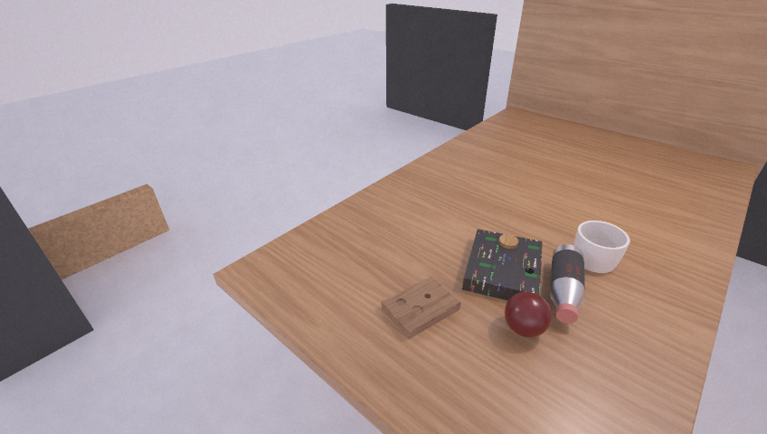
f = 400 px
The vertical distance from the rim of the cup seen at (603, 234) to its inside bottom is 6 centimetres.
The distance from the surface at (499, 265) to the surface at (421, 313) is 17 centimetres.
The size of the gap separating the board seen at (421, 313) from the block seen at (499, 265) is 3 centimetres.
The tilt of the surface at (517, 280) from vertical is 90°.
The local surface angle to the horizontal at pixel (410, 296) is 1°.
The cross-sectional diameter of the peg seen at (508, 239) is 3 centimetres.
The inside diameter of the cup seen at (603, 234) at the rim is 8 centimetres.
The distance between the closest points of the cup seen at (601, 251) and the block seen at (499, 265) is 6 centimetres.
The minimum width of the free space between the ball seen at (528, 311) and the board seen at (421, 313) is 7 centimetres.
